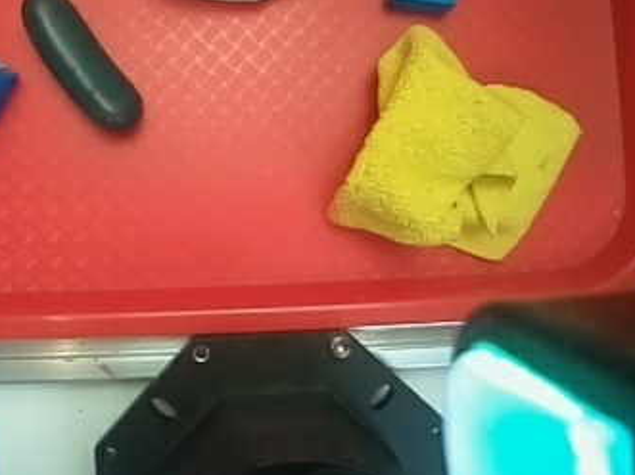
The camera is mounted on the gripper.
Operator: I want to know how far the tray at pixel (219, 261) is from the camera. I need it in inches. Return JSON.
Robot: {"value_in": 11.2}
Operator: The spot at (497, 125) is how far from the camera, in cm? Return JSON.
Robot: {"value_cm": 25.3}
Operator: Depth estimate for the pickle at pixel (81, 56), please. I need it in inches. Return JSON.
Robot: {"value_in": 10.1}
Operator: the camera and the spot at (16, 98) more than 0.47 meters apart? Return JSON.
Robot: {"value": false}
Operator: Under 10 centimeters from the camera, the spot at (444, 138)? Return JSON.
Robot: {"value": false}
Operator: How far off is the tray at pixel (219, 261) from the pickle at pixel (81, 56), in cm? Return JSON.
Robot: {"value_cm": 10.9}
